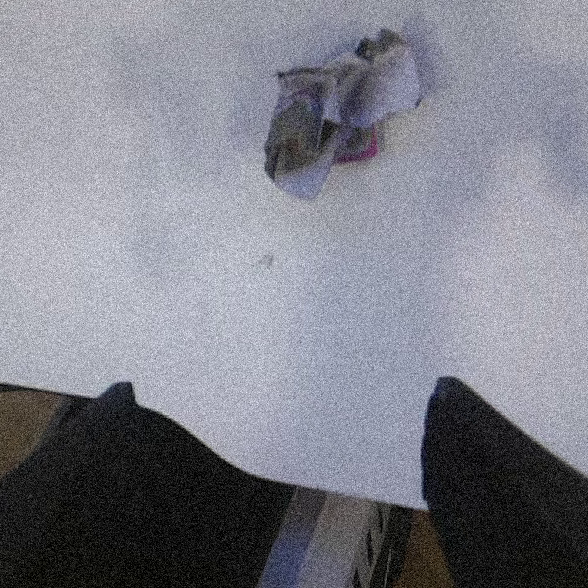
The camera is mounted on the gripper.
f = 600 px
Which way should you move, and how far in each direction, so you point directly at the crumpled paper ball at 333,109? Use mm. right 18 mm, up 42 mm
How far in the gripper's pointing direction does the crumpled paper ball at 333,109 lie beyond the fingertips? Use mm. around 85 mm
